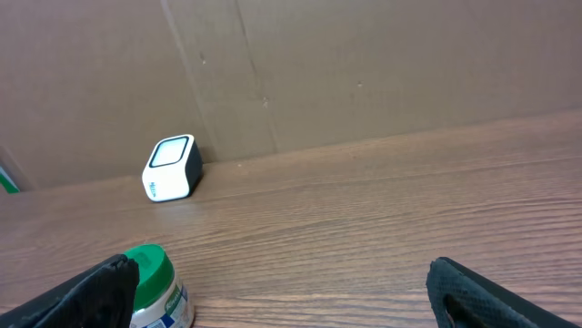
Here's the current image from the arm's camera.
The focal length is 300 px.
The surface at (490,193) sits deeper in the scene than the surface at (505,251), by 8 cm.
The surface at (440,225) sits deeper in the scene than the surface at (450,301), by 27 cm.
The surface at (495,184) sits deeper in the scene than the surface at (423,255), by 8 cm.
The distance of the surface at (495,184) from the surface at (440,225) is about 12 cm.
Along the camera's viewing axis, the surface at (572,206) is 33 cm out.
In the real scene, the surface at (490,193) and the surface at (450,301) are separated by 37 cm, point to point.
